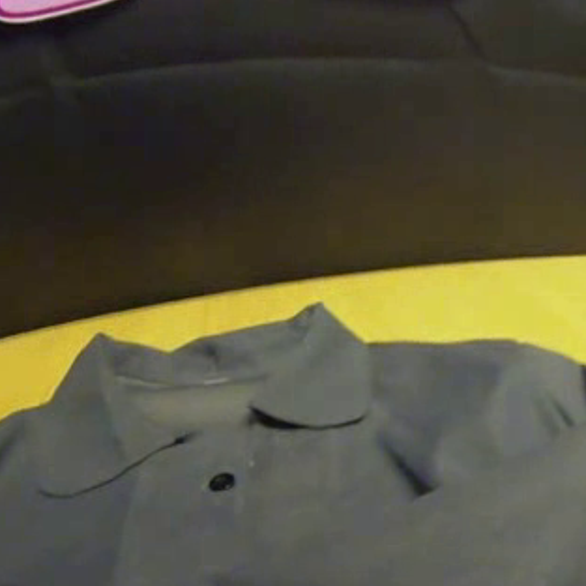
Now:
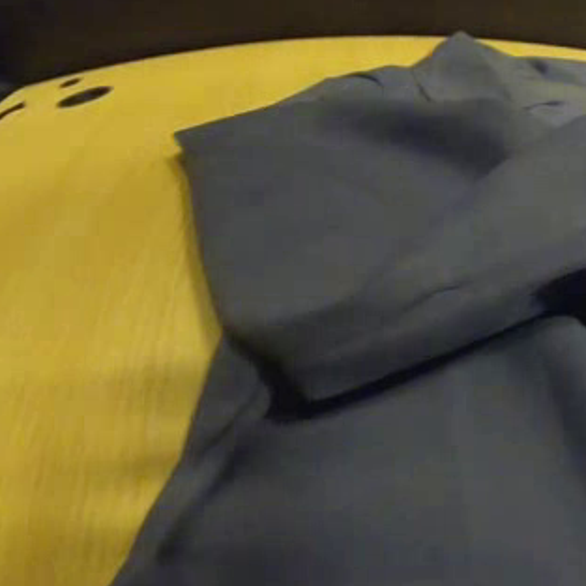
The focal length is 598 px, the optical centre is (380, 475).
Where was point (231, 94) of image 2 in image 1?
out of view
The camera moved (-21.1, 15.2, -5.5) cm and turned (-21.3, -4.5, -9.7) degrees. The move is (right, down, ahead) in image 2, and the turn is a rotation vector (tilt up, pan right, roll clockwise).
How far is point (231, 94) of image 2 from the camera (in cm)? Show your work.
In image 1: out of view, so can't triangulate
Depth by eye ≈ 37.8 cm
